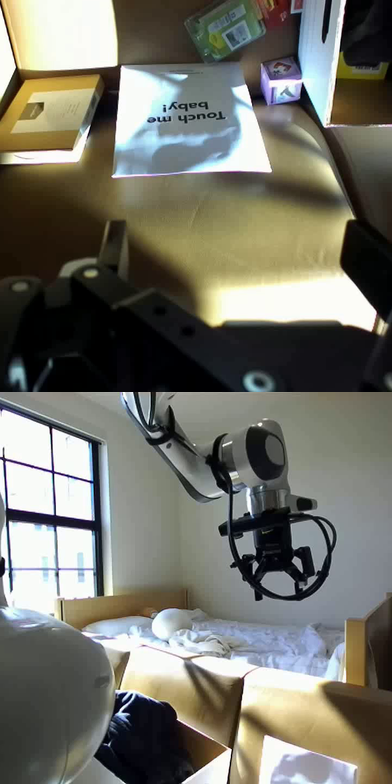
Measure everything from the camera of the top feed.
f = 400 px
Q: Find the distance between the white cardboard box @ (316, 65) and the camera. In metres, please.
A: Depth: 0.657 metres.
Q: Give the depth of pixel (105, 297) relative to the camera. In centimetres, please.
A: Looks like 10.4 centimetres.
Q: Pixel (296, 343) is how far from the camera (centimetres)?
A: 9.3 centimetres, roughly.
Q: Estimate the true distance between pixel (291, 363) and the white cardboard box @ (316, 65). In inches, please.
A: Close to 25.3 inches.
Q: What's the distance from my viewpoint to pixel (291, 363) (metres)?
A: Close to 0.086 metres.
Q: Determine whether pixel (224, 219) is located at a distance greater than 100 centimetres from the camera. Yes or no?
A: No
